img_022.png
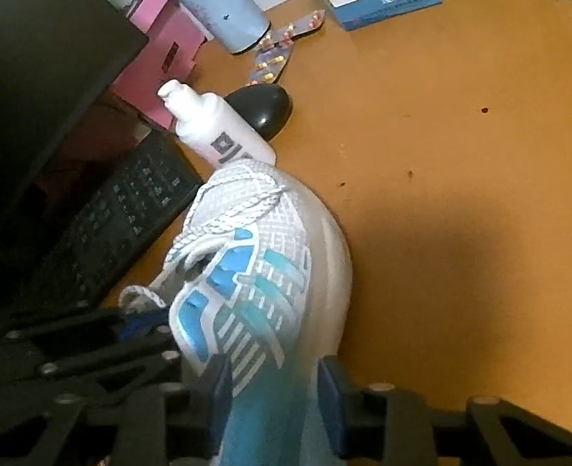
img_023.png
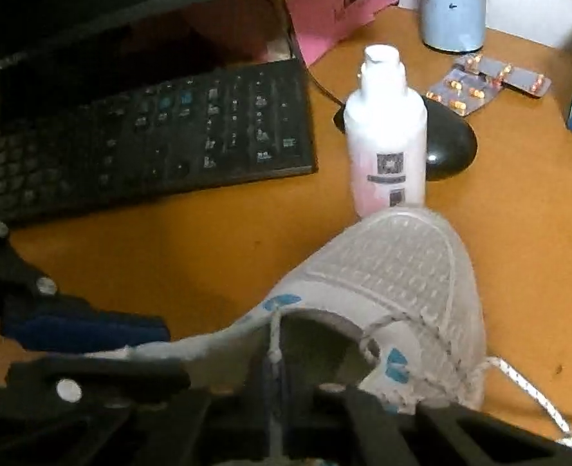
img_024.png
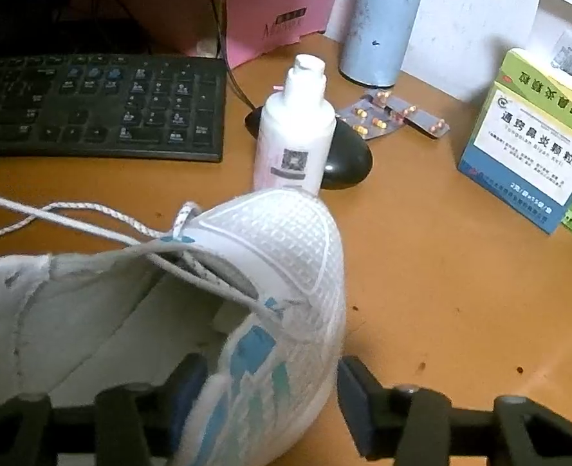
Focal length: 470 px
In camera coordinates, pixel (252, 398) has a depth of 0.16 m.
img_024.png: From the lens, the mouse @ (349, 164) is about 0.34 m away.
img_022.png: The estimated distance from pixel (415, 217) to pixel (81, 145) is 0.45 m.
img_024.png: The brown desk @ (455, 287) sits 0.31 m from the camera.
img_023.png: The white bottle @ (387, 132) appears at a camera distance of 0.24 m.
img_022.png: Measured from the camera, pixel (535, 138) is 0.26 m away.
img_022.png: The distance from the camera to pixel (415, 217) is 0.28 m.
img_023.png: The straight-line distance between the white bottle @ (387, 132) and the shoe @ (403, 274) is 0.10 m.
